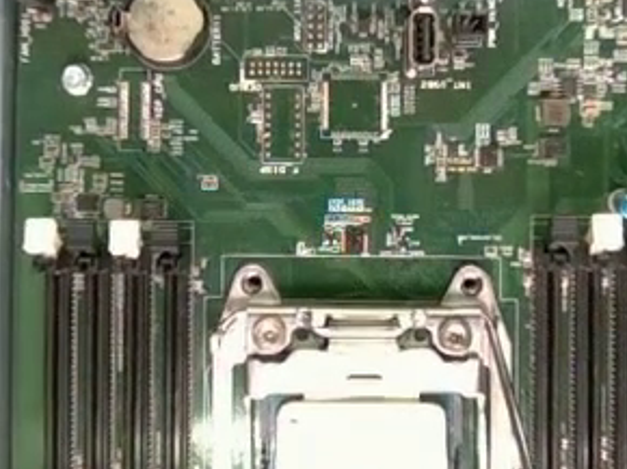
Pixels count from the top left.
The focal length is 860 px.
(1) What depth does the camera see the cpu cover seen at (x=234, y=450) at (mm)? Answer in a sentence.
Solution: The depth is 223 millimetres.
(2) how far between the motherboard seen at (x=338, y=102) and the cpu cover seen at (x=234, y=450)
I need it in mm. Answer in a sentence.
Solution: It comes to 93 millimetres.
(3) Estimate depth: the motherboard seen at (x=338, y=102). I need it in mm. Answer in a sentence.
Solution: I'd say 219 millimetres.
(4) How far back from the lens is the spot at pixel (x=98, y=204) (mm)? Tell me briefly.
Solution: Looks like 222 millimetres.
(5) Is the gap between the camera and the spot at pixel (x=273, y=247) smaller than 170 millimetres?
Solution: No
